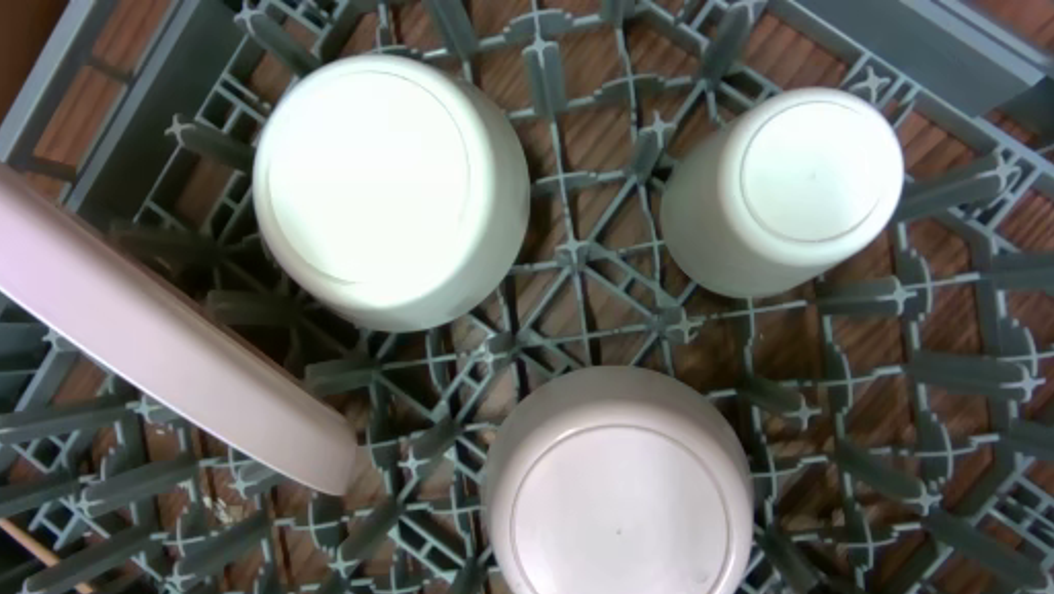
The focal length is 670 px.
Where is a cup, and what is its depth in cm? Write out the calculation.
Pixel: (785, 188)
Edge pixels: (736, 119), (827, 265)
Apparent span = √((827 - 736)² + (265 - 119)²) = 172 px
Physical span ≈ 5.7 cm
Distance = focal length × physical span / apparent span = 670 × 5.7 / 172 = 22.2 cm
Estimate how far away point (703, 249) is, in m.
0.26
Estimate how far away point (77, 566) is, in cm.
32.7
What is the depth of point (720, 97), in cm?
31.6
